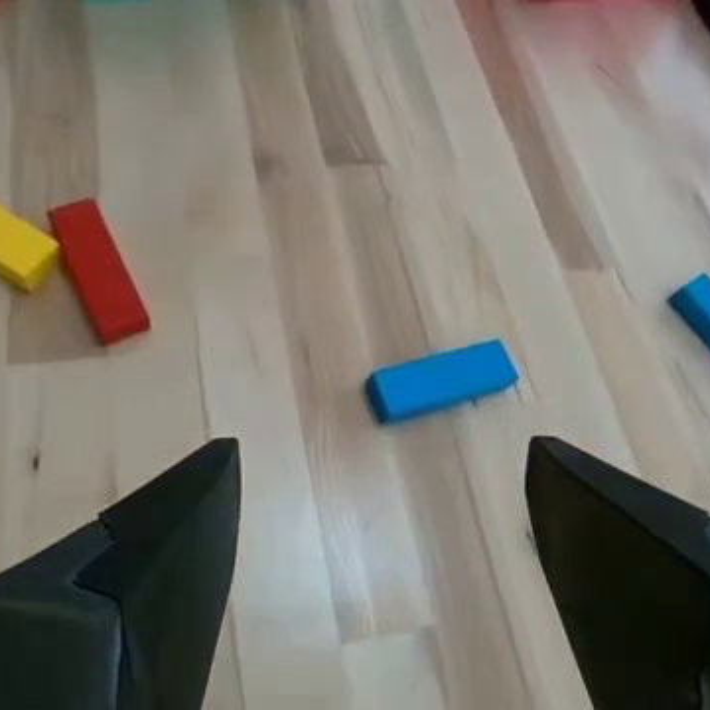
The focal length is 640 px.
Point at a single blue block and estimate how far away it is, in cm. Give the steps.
Pixel: (440, 379)
Edges: (367, 401), (511, 360)
Size in the image = √((511 - 367)² + (401 - 360)²) = 150 px
Real size ≈ 7.9 cm
Depth = focal length × real size / size in the image = 640 × 7.9 / 150 = 33.7 cm
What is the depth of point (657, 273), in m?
0.400
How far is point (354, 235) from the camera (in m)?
0.369
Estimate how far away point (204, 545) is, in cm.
8.4
